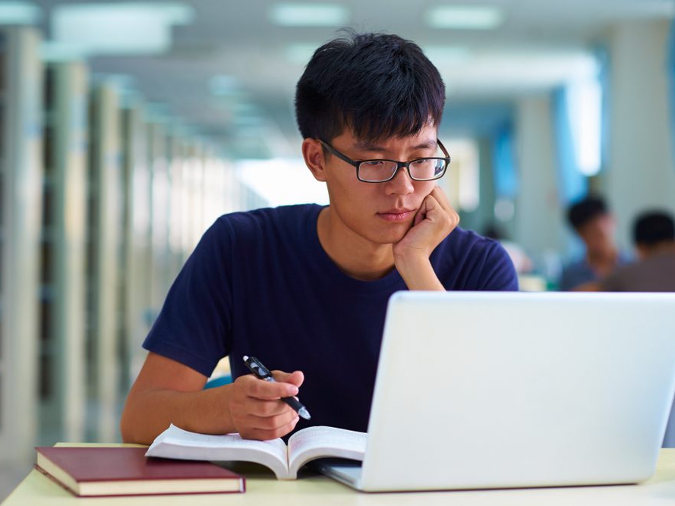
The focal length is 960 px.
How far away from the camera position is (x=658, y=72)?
25.5 feet

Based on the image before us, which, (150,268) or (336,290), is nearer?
(336,290)

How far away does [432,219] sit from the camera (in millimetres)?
1719

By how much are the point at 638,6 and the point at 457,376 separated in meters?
6.96

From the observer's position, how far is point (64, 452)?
4.36 feet

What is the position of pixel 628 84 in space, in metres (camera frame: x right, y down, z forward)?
(2.36, -1.37, 7.77)

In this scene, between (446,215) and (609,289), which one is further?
(609,289)

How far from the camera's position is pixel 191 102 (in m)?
12.7

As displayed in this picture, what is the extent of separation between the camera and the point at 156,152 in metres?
12.0

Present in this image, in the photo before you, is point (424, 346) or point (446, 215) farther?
point (446, 215)

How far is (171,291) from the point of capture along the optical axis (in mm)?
1770

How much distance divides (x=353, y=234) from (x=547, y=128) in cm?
1102

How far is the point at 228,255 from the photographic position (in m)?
1.81

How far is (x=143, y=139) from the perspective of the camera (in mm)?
10727

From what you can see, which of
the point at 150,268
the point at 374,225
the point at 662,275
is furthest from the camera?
the point at 150,268

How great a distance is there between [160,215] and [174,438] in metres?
11.2

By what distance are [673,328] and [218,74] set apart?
32.2ft

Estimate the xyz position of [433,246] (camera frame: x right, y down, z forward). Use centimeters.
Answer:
(17, -1, 171)

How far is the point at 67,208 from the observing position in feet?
22.9

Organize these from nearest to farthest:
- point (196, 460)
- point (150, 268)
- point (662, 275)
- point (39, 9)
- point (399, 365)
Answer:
point (399, 365), point (196, 460), point (662, 275), point (39, 9), point (150, 268)

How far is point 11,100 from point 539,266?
586cm

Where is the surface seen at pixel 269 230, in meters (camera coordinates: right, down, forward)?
(-0.13, -0.04, 1.83)

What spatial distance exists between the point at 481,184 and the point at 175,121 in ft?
17.4
